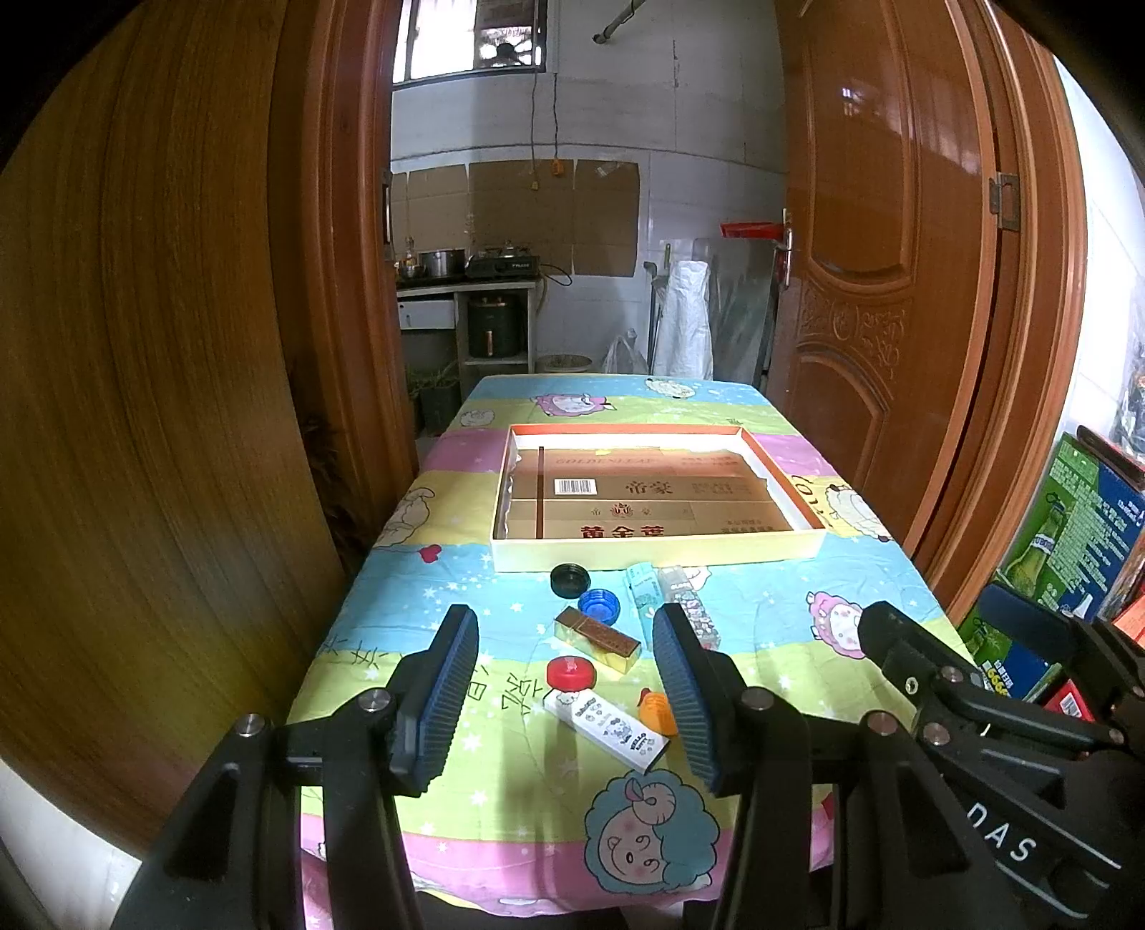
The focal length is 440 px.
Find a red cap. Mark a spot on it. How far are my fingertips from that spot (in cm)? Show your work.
Where the fingertips would meet: pixel (566, 614), depth ≈ 13.1 cm
Red cap: pixel (570, 673), depth ≈ 25.2 cm
Forward = object depth − fingertip depth = 25.2 − 13.1 = 12.1 cm
Right of the fingertips ≈ 0.2 cm
Down from the fingertips ≈ 7.0 cm
Distance = √(forward² + right² + down²) = √(12.1² + 0.2² + 7.0²) = 14.0 cm
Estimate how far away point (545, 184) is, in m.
1.856
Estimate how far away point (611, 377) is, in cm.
81.2
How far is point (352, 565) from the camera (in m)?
0.360
